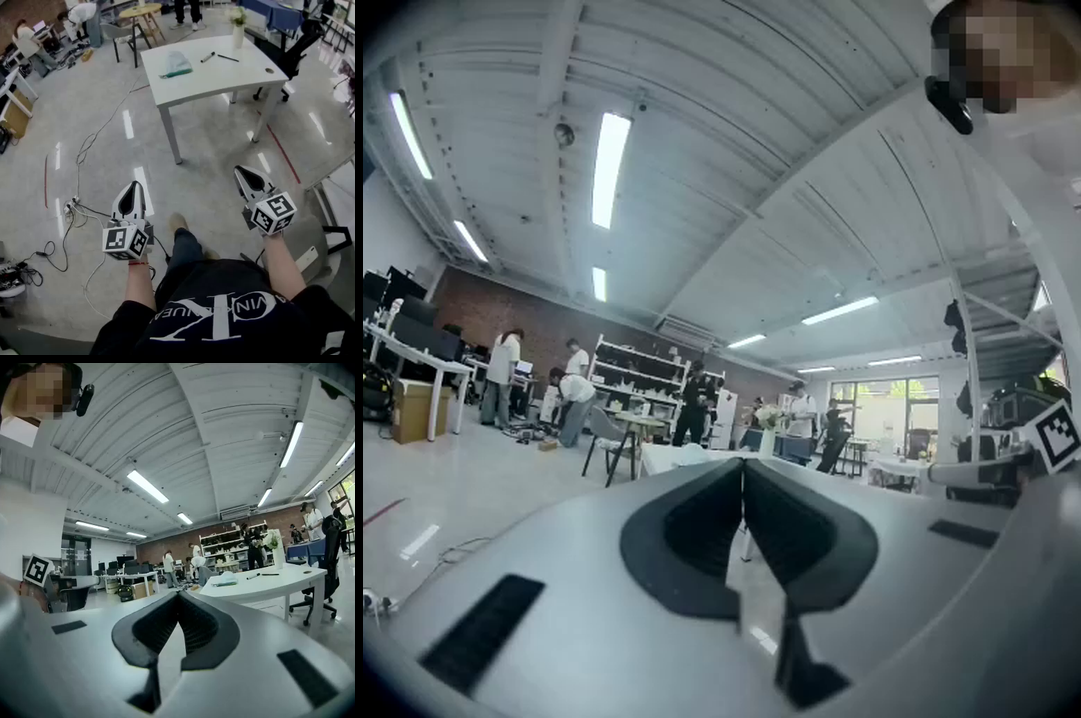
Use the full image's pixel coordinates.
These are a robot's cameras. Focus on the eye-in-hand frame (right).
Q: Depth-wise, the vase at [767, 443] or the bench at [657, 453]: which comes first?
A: bench
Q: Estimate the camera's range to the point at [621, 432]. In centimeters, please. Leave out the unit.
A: 191.5
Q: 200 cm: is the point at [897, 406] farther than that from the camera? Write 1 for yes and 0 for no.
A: 1
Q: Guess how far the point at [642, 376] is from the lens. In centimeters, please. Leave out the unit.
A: 434.9
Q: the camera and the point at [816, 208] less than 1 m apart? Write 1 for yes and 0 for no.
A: 0
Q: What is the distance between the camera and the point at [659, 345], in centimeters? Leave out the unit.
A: 509.2
